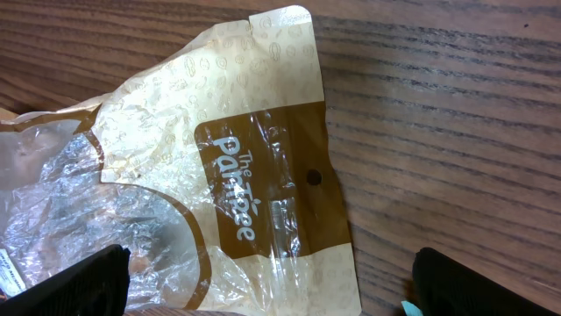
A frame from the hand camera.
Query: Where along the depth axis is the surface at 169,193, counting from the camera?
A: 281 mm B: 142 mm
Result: B: 142 mm
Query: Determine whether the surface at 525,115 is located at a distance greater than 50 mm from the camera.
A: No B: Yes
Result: B: Yes
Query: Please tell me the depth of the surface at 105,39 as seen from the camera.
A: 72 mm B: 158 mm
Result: B: 158 mm
